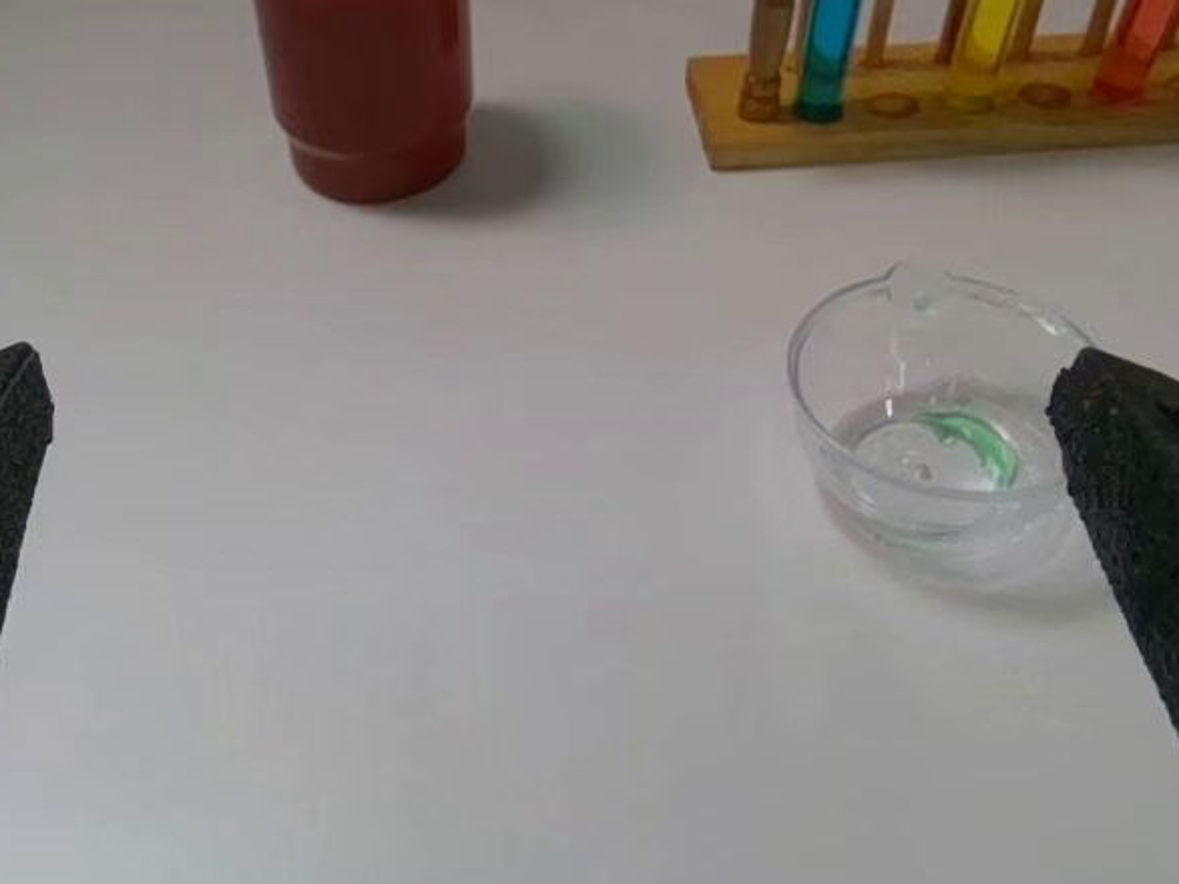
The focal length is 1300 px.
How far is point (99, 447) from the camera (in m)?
0.418
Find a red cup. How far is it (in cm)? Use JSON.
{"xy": [374, 25], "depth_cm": 43.7}
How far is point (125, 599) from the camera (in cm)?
37.5
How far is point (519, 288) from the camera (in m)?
0.460
